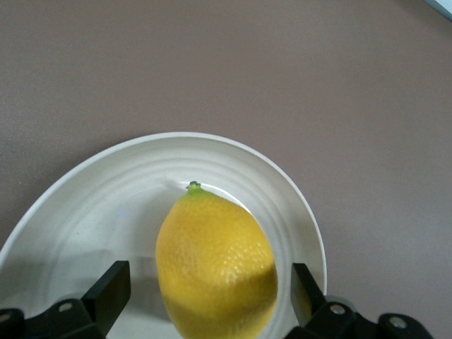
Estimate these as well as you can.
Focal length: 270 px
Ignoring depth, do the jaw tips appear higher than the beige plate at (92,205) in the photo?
No.
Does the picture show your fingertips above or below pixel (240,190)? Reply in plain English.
The fingertips appear below pixel (240,190) in the picture.
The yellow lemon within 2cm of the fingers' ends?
No.
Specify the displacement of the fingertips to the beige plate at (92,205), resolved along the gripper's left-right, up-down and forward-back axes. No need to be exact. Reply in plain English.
The fingertips need to go 6cm to the left, 5cm up and 1cm back.
